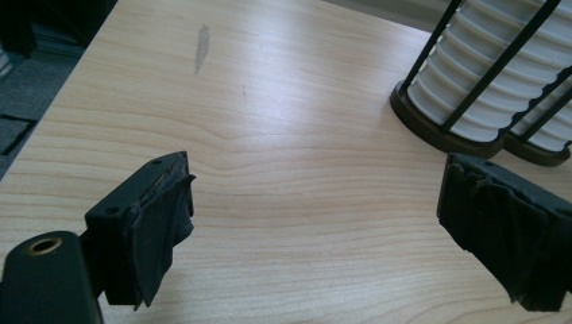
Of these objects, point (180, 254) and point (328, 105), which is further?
point (328, 105)

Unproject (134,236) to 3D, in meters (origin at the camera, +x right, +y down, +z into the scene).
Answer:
(-0.034, 0.017, 0.064)

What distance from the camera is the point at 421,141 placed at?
0.25 m

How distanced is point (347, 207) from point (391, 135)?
0.324 ft

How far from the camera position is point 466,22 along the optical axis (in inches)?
8.37

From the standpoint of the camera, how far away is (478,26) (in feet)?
0.68

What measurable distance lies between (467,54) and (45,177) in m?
0.27

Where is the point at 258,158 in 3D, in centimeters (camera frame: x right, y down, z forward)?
(-1.6, -0.2, 17.3)

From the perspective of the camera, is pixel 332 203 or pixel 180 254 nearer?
pixel 180 254

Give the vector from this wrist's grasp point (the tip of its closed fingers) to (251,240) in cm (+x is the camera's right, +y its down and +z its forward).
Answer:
(-2.5, 2.9, 2.1)

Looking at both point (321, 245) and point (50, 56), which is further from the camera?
point (50, 56)

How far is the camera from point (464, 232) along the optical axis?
0.288 ft

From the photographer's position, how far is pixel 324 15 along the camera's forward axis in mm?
414

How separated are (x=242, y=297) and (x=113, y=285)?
0.06 meters

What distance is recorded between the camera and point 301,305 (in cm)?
11.9

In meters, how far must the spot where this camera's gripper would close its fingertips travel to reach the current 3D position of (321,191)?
0.06

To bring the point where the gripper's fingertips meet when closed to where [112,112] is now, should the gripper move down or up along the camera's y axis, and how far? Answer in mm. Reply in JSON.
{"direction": "up", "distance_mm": 35}

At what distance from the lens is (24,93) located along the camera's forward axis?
95.7 cm

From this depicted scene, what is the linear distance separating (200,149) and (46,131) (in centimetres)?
7.3

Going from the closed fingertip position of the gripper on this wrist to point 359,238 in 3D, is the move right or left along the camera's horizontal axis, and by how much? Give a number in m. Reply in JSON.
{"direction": "right", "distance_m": 0.029}

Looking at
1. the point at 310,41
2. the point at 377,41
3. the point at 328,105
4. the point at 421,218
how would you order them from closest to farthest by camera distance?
1. the point at 421,218
2. the point at 328,105
3. the point at 310,41
4. the point at 377,41

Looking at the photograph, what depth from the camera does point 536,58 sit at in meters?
0.19

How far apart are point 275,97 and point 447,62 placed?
5.41 inches

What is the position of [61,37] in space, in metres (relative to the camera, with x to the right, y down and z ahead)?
(-0.935, -0.520, 1.208)

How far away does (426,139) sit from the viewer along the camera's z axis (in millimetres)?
245

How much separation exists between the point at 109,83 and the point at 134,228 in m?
0.15

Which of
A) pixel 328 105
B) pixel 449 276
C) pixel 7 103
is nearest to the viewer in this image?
pixel 449 276
